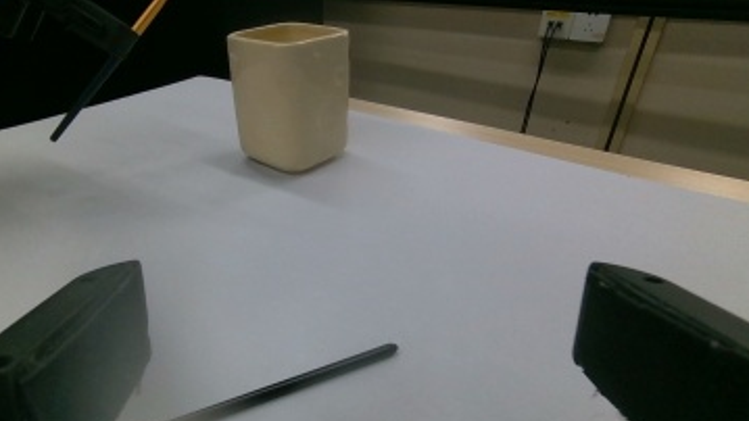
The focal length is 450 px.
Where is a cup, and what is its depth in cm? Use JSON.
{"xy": [288, 55], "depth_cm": 33.8}
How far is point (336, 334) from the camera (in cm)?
24.1
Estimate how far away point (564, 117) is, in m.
1.364
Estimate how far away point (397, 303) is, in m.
0.259
